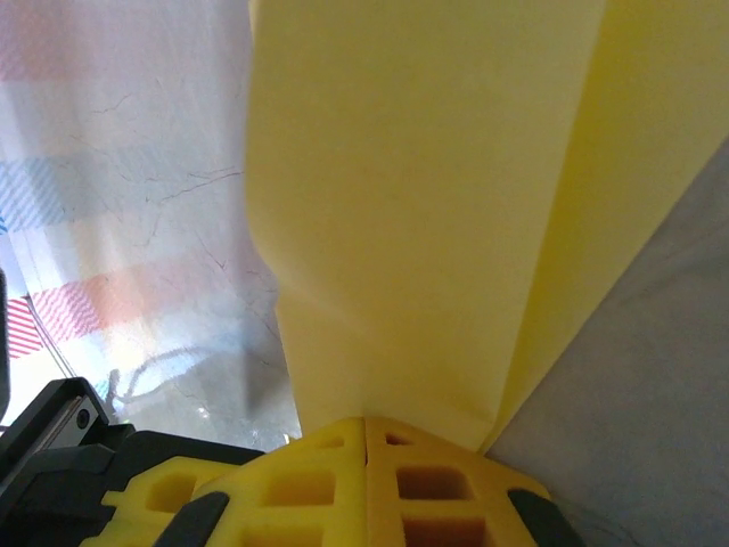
| depth to the paper @ (x=422, y=205) | 7 cm |
| the point at (x=613, y=495) distance from viewpoint | 6 cm |
| dist the paper @ (x=422, y=205) to the point at (x=695, y=292) | 4 cm |
| the point at (x=390, y=18) depth | 6 cm |
